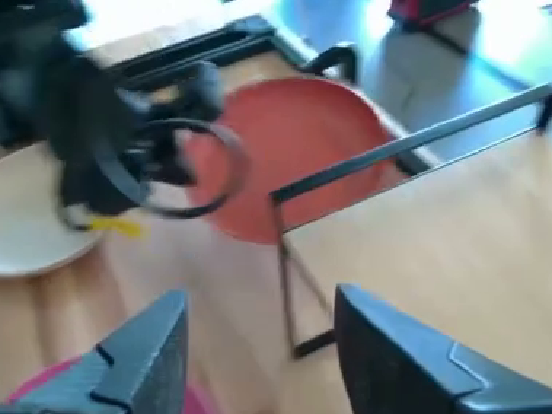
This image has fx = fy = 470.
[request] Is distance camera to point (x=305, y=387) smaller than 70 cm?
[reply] yep
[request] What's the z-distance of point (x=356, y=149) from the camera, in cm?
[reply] 46.7 cm
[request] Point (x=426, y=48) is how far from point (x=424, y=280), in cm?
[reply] 219.4 cm
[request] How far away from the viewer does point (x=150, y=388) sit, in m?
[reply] 0.064 m
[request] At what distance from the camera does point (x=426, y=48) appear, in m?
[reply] 2.248 m
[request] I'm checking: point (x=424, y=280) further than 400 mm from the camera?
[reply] nope
